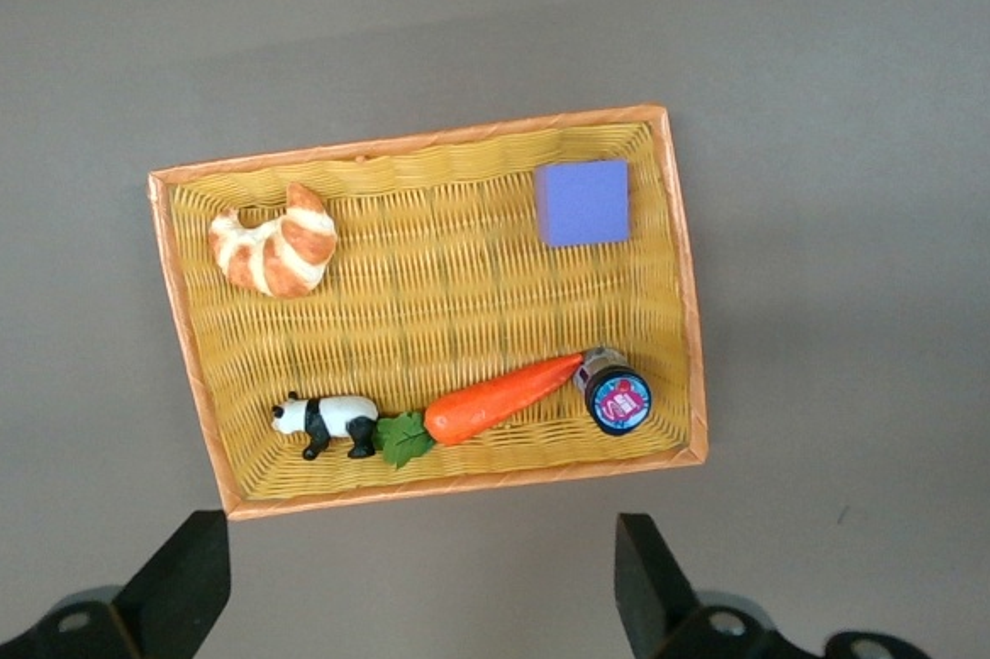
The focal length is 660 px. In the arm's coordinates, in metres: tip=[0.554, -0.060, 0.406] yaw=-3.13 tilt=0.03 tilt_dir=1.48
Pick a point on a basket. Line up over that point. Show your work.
Basket: at (444, 295)
Going straight down, the gripper lands at: (453, 322)
Offset right in the picture ≈ -0.007 m
Offset up in the picture ≈ 0.023 m
Picture right, in the arm's axes = (cos(yaw), sin(yaw)) = (cos(-3.13), sin(-3.13)) = (-1.000, -0.012)
Picture up, in the arm's axes = (-sin(yaw), cos(yaw)) = (0.012, -1.000)
Move = offset right * picture right + offset up * picture up = -0.007 * (-1.000, -0.012) + 0.023 * (0.012, -1.000) = (0.007, -0.023) m
Target = tip + move = (0.554, -0.060) + (0.007, -0.023) = (0.561, -0.083) m
Distance to move = sqrt(0.007^2 + (-0.023)^2) = 0.024 m
Lined up already (within 0.02 m)? 0.024 >= 0.02, so no
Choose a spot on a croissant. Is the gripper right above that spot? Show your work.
Croissant: at (278, 258)
Going straight down, the gripper lands at: (453, 322)
Offset right in the picture ≈ -0.133 m
Offset up in the picture ≈ 0.061 m
Picture right, in the arm's axes = (cos(yaw), sin(yaw)) = (cos(-3.13), sin(-3.13)) = (-1.000, -0.012)
Picture up, in the arm's axes = (-sin(yaw), cos(yaw)) = (0.012, -1.000)
Move = offset right * picture right + offset up * picture up = -0.133 * (-1.000, -0.012) + 0.061 * (0.012, -1.000) = (0.134, -0.059) m
Target = tip + move = (0.554, -0.060) + (0.134, -0.059) = (0.688, -0.119) m
Distance to move = sqrt(0.134^2 + (-0.059)^2) = 0.146 m
Lined up (within 0.02 m)? 0.146 >= 0.02, so no
